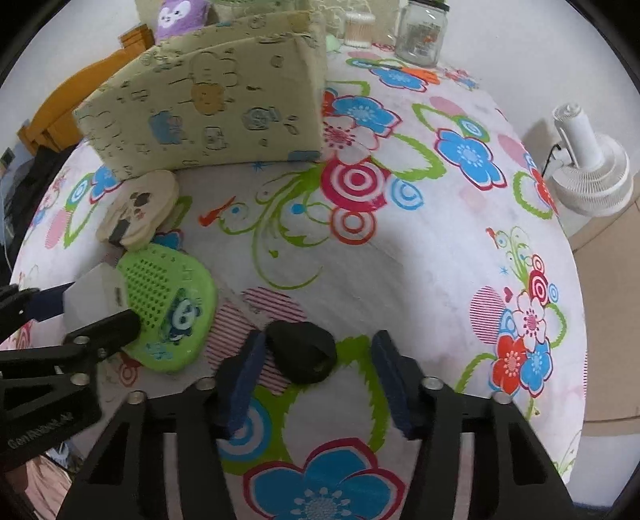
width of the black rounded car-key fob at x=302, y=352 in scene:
3.2 cm.
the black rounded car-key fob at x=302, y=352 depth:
11.4 cm.
